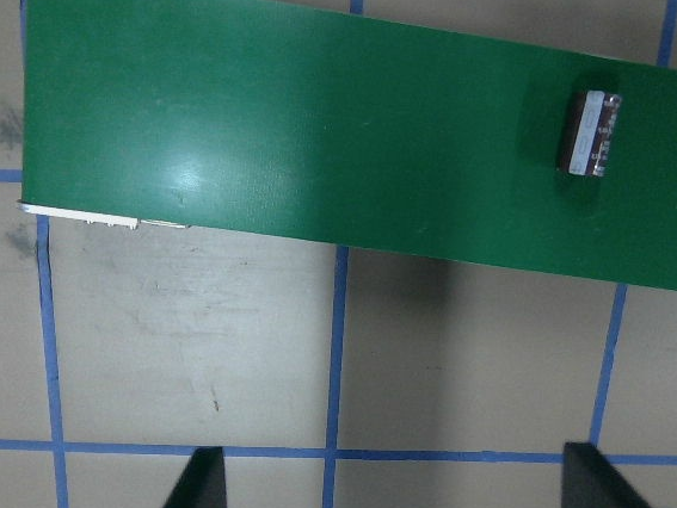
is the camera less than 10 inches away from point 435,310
no

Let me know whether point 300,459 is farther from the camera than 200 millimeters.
yes

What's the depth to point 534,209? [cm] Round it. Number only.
38

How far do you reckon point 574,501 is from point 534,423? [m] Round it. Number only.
0.39

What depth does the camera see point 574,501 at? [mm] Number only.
137

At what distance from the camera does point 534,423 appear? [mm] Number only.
500

